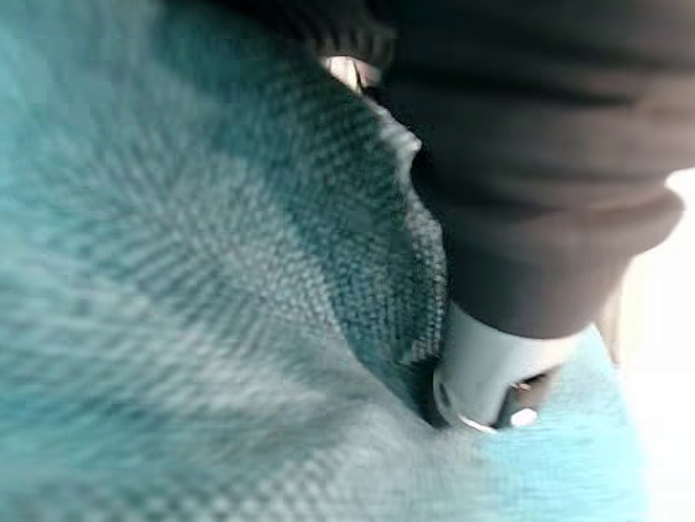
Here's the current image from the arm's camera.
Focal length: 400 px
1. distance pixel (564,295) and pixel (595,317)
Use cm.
1.1 cm
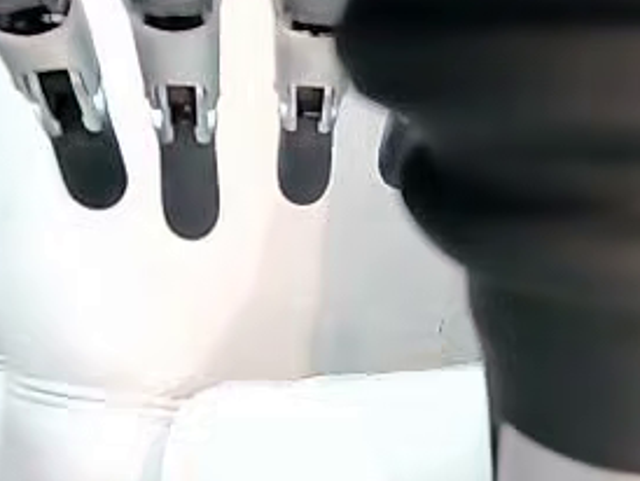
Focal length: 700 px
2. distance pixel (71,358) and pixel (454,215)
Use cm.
23.5 cm
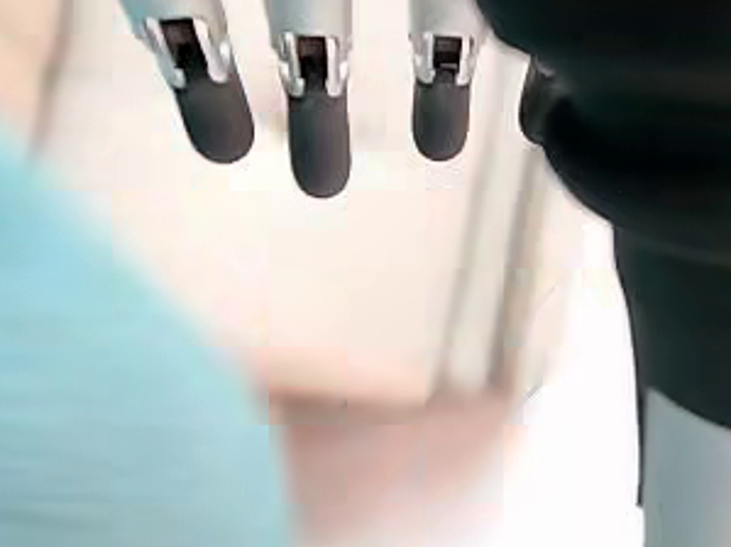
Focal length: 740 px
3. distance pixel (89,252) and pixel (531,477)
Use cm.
75.5 cm
